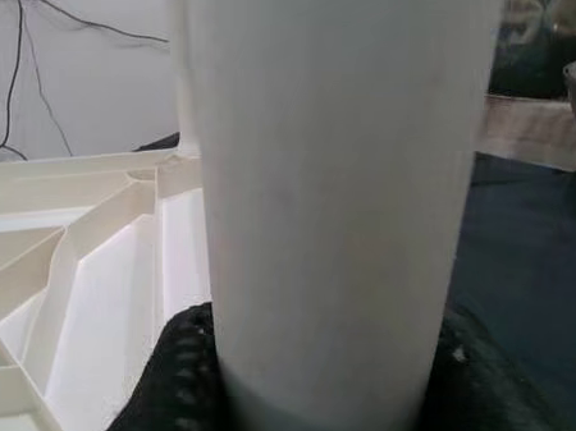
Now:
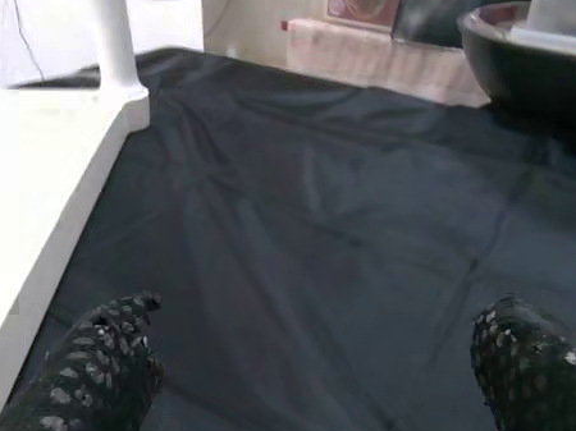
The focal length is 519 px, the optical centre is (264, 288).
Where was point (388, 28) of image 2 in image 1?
hidden
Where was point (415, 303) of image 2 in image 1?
out of view
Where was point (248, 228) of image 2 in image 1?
hidden
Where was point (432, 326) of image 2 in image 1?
out of view
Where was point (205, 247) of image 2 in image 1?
hidden
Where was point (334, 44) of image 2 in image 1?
hidden
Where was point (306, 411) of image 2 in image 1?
out of view
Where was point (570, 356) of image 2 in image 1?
on the gripper
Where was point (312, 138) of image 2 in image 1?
hidden
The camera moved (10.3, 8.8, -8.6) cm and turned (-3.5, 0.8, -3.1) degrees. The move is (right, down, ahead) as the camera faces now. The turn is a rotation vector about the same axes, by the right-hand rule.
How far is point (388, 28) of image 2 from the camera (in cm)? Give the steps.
Same point in image 1: hidden, so can't triangulate
Depth: about 99.5 cm
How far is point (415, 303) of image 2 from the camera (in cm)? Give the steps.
Same point in image 1: out of view, so can't triangulate
Depth: about 32.6 cm
